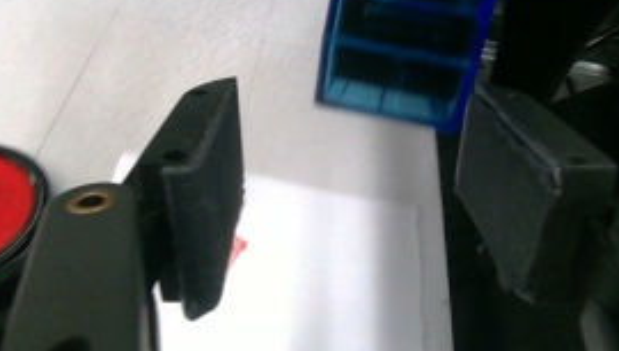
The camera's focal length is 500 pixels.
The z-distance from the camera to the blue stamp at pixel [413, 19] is 101 mm.
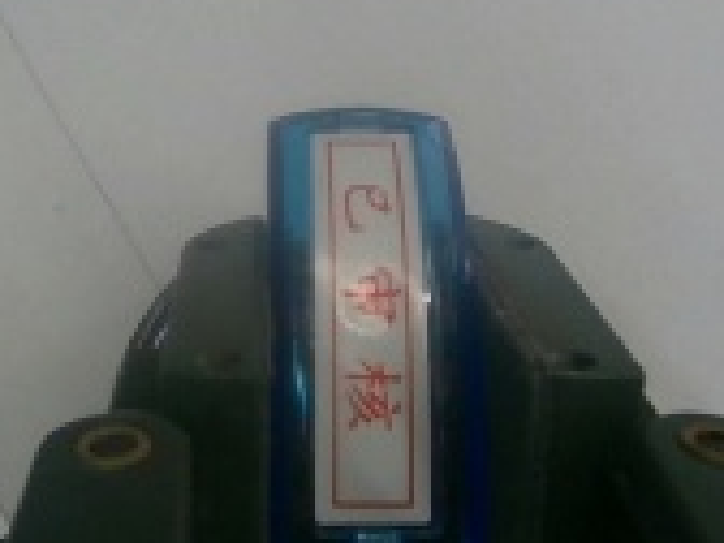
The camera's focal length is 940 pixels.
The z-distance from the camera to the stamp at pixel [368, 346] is 86 mm.
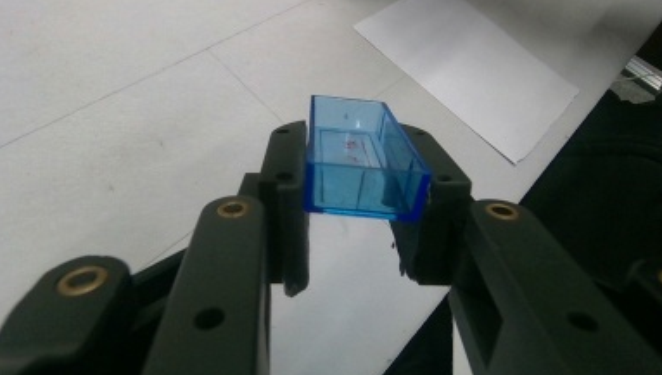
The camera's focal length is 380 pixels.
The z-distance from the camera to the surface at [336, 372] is 162 mm.
